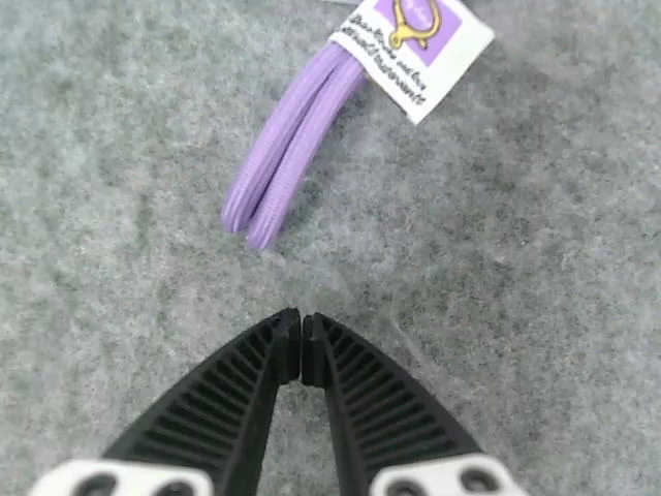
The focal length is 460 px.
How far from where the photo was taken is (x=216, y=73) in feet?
0.479

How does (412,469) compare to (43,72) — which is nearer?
(412,469)

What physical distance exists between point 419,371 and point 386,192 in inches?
2.18

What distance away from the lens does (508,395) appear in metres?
0.140

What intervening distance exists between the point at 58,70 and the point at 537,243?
0.515 feet

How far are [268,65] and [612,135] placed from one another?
11.5 cm

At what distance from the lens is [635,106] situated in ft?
0.511

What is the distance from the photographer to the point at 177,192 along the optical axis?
141 millimetres

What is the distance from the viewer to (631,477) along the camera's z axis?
14.1 cm

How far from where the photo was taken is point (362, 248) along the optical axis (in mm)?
142

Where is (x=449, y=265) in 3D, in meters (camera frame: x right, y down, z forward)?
(0.034, 0.005, 0.144)

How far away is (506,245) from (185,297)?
9.9 centimetres

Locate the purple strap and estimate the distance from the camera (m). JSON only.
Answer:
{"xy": [294, 135], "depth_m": 0.141}

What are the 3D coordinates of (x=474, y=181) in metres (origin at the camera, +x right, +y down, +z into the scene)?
(0.043, -0.021, 0.148)

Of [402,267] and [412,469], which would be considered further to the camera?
[402,267]

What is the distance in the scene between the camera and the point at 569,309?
145 mm

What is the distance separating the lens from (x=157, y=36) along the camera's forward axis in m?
0.146
